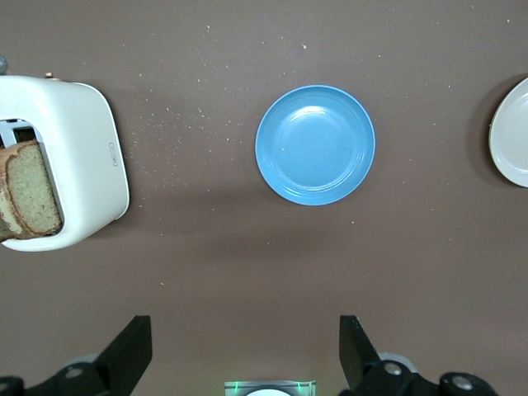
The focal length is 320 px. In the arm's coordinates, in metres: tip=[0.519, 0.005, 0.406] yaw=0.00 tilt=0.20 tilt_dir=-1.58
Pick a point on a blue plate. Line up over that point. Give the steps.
Blue plate: at (316, 140)
Going straight down, the gripper lands at: (260, 173)
Gap right in the image ≈ 0.095 m
Gap up in the image ≈ 0.051 m
Image right, in the arm's axes = (cos(yaw), sin(yaw)) = (cos(0.00), sin(0.00)) = (1.000, 0.000)
Image up, in the arm's axes = (-sin(yaw), cos(yaw)) = (0.000, 1.000)
Move = gap right × image right + gap up × image up = 0.095 × (1.000, 0.000) + 0.051 × (0.000, 1.000) = (0.095, 0.051) m
Target = tip + move = (0.519, 0.005) + (0.095, 0.051) = (0.614, 0.056) m
Length of the move = √(0.095² + 0.051²) = 0.108 m
Already lined up (within 0.02 m)? 0.108 ≥ 0.02, so no
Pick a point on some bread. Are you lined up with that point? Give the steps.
Bread: at (28, 206)
Going straight down, the gripper lands at: (260, 173)
Gap right in the image ≈ -0.259 m
Gap up in the image ≈ 0.004 m
Image right, in the arm's axes = (cos(yaw), sin(yaw)) = (cos(0.00), sin(0.00)) = (1.000, 0.000)
Image up, in the arm's axes = (-sin(yaw), cos(yaw)) = (0.000, 1.000)
Move = gap right × image right + gap up × image up = -0.259 × (1.000, 0.000) + 0.004 × (0.000, 1.000) = (-0.259, 0.004) m
Target = tip + move = (0.519, 0.005) + (-0.259, 0.004) = (0.260, 0.009) m
Length of the move = √((-0.259)² + 0.004²) = 0.259 m
Lined up (within 0.02 m)? 0.259 ≥ 0.02, so no
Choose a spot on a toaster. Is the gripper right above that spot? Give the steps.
Toaster: at (63, 115)
Going straight down, the gripper lands at: (260, 173)
Gap right in the image ≈ -0.243 m
Gap up in the image ≈ 0.102 m
Image right, in the arm's axes = (cos(yaw), sin(yaw)) = (cos(0.00), sin(0.00)) = (1.000, 0.000)
Image up, in the arm's axes = (-sin(yaw), cos(yaw)) = (0.000, 1.000)
Move = gap right × image right + gap up × image up = -0.243 × (1.000, 0.000) + 0.102 × (0.000, 1.000) = (-0.243, 0.102) m
Target = tip + move = (0.519, 0.005) + (-0.243, 0.102) = (0.276, 0.107) m
Length of the move = √((-0.243)² + 0.102²) = 0.264 m
Lined up (within 0.02 m)? 0.264 ≥ 0.02, so no
